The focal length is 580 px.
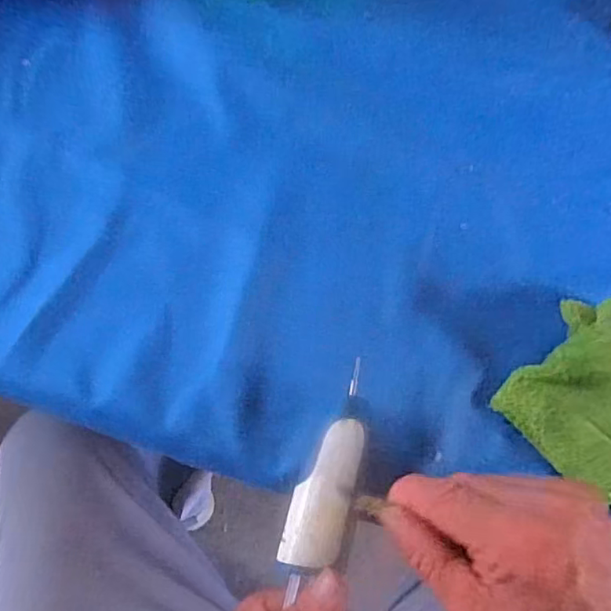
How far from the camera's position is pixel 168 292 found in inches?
13.85

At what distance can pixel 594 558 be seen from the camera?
0.25m

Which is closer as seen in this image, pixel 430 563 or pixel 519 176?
pixel 430 563

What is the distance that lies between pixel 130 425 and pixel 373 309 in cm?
16.0

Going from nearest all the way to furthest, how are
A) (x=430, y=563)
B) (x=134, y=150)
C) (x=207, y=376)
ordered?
(x=430, y=563)
(x=207, y=376)
(x=134, y=150)

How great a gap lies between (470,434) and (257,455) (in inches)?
4.91

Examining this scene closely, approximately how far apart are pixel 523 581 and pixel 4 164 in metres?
0.37

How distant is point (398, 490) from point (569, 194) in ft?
0.78

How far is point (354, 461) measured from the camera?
0.998 feet

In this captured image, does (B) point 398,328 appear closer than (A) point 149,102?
Yes

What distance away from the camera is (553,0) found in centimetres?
45.5

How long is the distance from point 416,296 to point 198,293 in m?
0.13

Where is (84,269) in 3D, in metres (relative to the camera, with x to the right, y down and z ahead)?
(-0.139, -0.021, 0.350)

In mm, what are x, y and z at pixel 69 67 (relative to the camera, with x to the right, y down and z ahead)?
(-165, -161, 402)

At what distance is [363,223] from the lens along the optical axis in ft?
1.25

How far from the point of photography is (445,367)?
0.35 m

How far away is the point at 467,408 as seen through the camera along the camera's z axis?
350 millimetres

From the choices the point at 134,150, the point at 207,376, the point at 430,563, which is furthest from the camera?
the point at 134,150

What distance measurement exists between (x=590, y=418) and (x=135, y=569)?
319 millimetres

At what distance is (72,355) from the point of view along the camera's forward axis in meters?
0.33

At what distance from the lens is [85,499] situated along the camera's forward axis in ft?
1.39

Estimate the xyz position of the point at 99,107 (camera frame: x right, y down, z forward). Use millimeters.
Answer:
(-142, -131, 395)

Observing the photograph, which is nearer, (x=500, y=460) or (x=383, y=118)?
(x=500, y=460)
